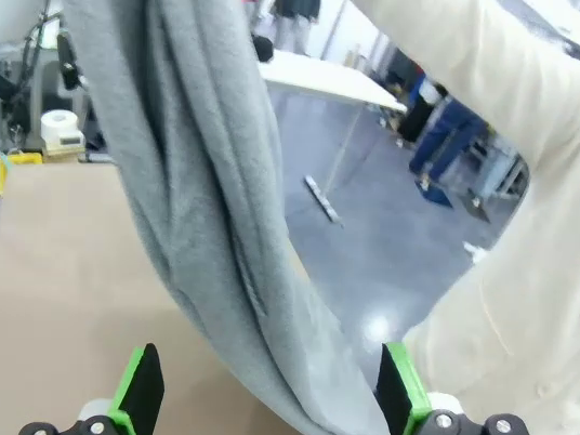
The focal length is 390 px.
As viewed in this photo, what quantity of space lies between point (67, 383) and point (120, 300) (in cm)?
16.5

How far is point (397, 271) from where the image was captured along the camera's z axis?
2302 mm

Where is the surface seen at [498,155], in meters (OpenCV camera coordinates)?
(1.897, -0.590, 3.211)

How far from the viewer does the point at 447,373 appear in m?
0.512

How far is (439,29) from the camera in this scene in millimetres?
310

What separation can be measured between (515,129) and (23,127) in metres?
2.532

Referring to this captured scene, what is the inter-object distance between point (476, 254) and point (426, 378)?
8.145 ft

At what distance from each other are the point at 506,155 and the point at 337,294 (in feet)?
7.499

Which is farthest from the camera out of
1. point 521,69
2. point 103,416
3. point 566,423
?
point 566,423

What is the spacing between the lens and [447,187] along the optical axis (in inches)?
140.21

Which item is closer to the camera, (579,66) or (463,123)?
(579,66)

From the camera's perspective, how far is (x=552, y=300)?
1.288 ft

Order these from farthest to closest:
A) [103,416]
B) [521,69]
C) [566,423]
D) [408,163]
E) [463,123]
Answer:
[408,163], [463,123], [566,423], [521,69], [103,416]

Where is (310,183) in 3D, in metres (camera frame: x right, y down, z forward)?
(0.139, -0.238, 2.723)

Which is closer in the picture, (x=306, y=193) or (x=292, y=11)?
(x=306, y=193)

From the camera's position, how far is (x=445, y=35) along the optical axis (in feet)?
1.027

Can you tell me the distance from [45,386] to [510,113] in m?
0.640

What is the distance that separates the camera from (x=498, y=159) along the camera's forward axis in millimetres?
3209

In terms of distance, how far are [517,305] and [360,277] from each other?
172.9cm

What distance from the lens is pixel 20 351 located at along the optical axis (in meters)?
0.424

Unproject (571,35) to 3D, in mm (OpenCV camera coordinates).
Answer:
(3665, -2436, 3755)

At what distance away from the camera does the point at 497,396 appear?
439 mm
